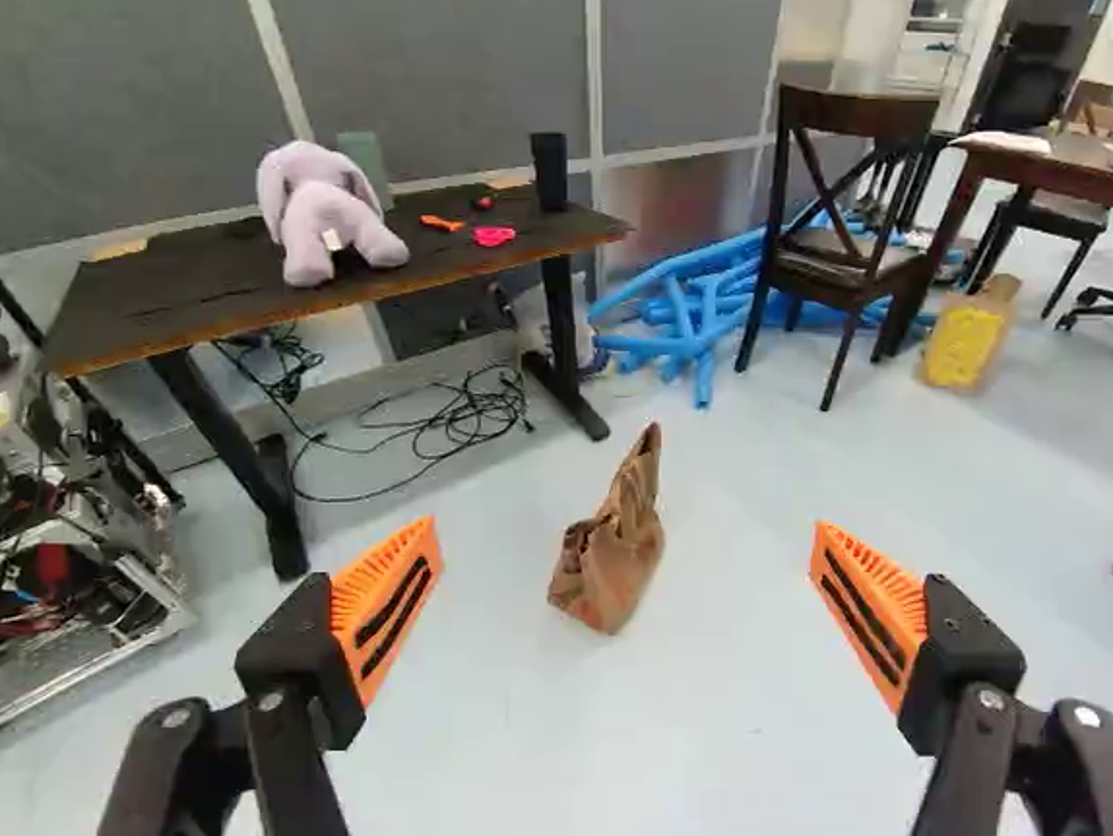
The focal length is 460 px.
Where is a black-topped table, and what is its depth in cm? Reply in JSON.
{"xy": [163, 311], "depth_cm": 78.8}
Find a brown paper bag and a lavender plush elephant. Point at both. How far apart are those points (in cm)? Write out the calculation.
Brown paper bag: pixel (609, 559), depth: about 92.5 cm
Lavender plush elephant: pixel (330, 214), depth: about 84.1 cm
Gap in the image plane: about 83.1 cm
Depth gap = 92.5 - 84.1 = 8.4 cm
Total distance = sqrt(gap in the image plane^2 + depth gap^2) = sqrt(83.1^2 + 8.4^2) = 83.5 cm
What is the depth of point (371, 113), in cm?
115.4
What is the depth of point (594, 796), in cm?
80.0
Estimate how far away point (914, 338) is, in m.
1.999
